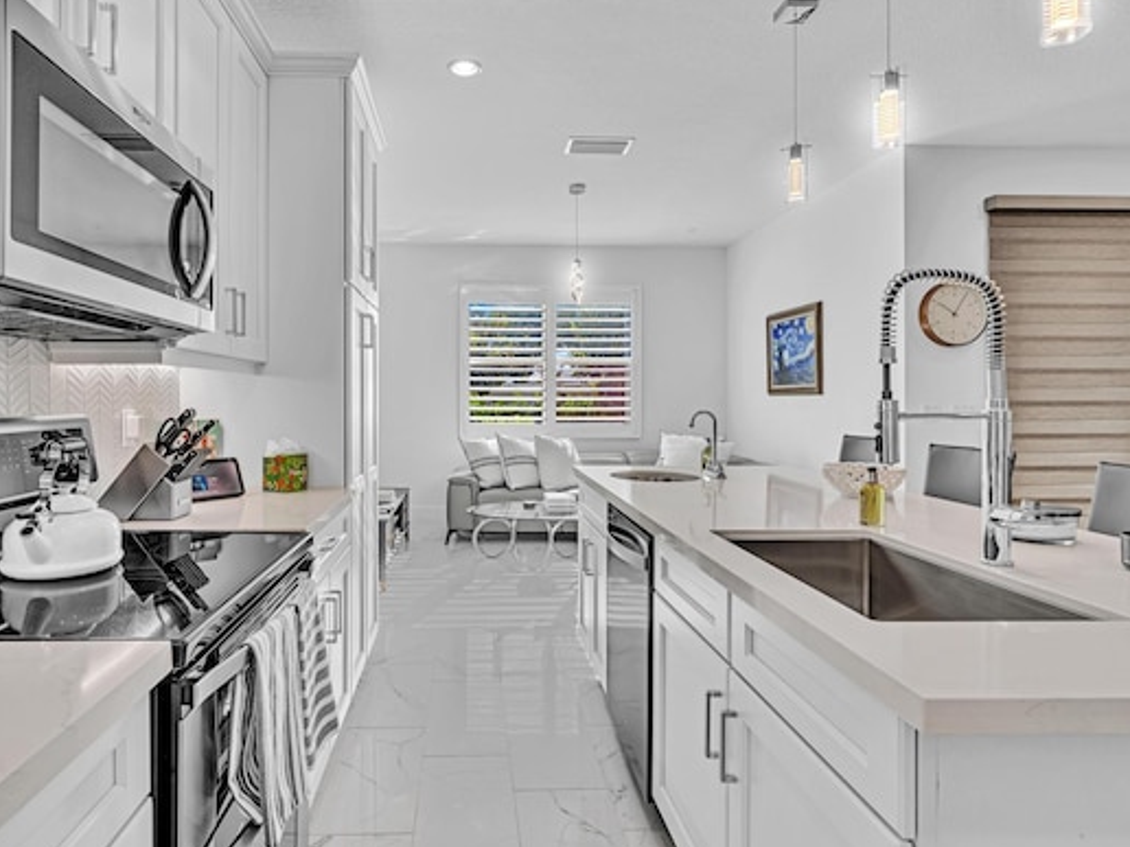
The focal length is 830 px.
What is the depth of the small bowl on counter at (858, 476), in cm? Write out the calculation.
Edges: (822, 476), (904, 476)
Real size ≈ 24.7 cm
Size in the image = 904 − 822 = 82 px
Depth = focal length × real size / size in the image = 830 × 24.7 / 82 = 250.0 cm
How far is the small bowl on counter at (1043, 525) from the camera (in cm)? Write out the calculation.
Edges: (1017, 520), (1079, 529)
Real size ≈ 12.8 cm
Size in the image = √((1079 − 1017)² + (529 − 520)²) = 63 px
Depth = focal length × real size / size in the image = 830 × 12.8 / 63 = 168.6 cm
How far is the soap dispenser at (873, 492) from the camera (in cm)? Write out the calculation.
Edges: (872, 465), (871, 527)
Real size ≈ 14.9 cm
Size in the image = √((872 − 871)² + (527 − 465)²) = 62 px
Depth = focal length × real size / size in the image = 830 × 14.9 / 62 = 199.5 cm
